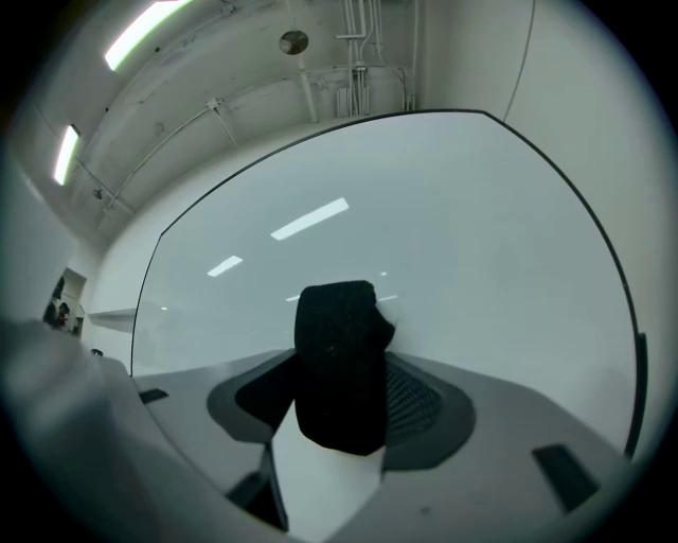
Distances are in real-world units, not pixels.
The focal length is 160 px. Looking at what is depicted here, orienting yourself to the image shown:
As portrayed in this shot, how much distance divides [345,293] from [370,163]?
0.196 meters

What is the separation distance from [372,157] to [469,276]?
8.12 inches

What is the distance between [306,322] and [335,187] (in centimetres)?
17.5

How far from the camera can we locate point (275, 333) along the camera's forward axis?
0.453 feet

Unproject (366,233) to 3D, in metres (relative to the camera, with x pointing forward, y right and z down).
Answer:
(0.155, 0.025, -0.037)

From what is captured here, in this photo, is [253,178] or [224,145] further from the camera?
[224,145]

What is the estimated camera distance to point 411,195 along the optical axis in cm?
16.0

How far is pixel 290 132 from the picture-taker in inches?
43.83

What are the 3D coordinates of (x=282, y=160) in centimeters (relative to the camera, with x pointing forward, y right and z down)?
(28.2, -12.0, -22.8)

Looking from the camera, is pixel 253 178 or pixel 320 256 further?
pixel 253 178

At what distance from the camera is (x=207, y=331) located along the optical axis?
0.162 m

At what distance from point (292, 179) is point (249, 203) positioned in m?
0.087

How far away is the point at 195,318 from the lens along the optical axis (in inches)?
6.95

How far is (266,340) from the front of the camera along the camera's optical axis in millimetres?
138

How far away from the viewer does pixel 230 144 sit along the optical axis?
3.812 ft

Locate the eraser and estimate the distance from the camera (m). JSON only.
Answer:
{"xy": [340, 361], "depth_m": 0.087}

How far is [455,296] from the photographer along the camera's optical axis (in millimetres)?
111

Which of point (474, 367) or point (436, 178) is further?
point (436, 178)
